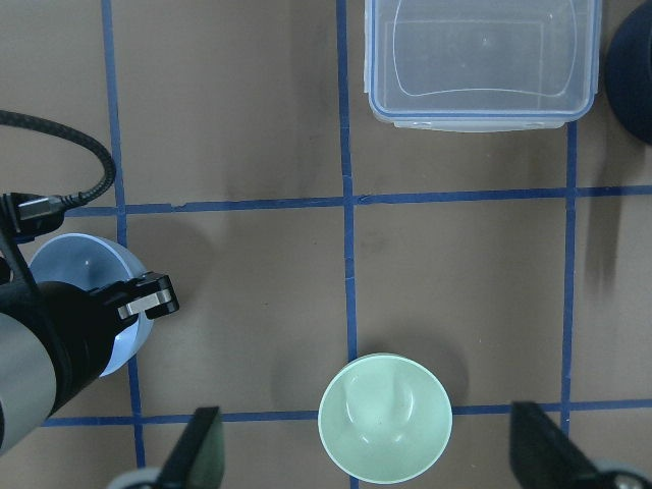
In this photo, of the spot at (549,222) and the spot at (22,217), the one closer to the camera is the spot at (22,217).
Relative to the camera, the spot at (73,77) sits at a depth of 19 inches.
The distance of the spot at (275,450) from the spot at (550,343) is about 13 inches.
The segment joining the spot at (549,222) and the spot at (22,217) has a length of 19 inches.
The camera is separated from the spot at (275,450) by 21 inches.
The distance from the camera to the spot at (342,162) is 20 inches.
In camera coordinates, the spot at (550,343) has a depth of 20 inches.
